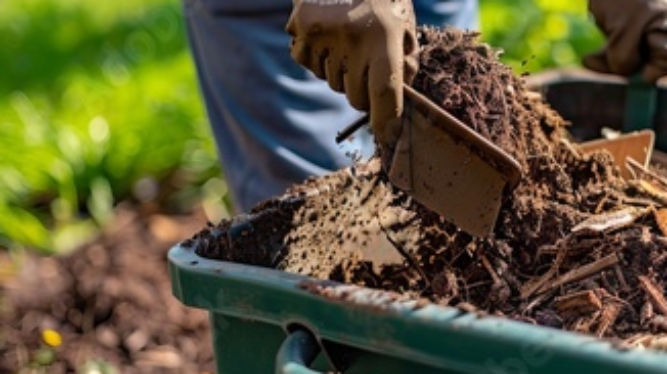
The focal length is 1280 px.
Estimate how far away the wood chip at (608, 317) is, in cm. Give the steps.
Opposite edges: (616, 301), (596, 336)
Physical size ≈ 4.5 cm
Size in the image = sqrt((616 - 596)^2 + (336 - 301)^2) = 40 px
Depth = focal length * physical size / size in the image = 1280 * 4.5 / 40 = 144.0 cm
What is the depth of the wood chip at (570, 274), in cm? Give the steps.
Opposite edges: (532, 293), (618, 257)
Physical size ≈ 11.2 cm
Size in the image = sqrt((618 - 532)^2 + (293 - 257)^2) = 93 px
Depth = focal length * physical size / size in the image = 1280 * 11.2 / 93 = 154.2 cm
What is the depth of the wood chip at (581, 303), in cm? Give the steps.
Opposite edges: (555, 310), (600, 298)
Physical size ≈ 5.3 cm
Size in the image = sqrt((600 - 555)^2 + (310 - 298)^2) = 47 px
Depth = focal length * physical size / size in the image = 1280 * 5.3 / 47 = 144.3 cm
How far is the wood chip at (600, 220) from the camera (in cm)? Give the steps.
Opposite edges: (571, 230), (636, 216)
Physical size ≈ 8.2 cm
Size in the image = sqrt((636 - 571)^2 + (230 - 216)^2) = 66 px
Depth = focal length * physical size / size in the image = 1280 * 8.2 / 66 = 159.0 cm
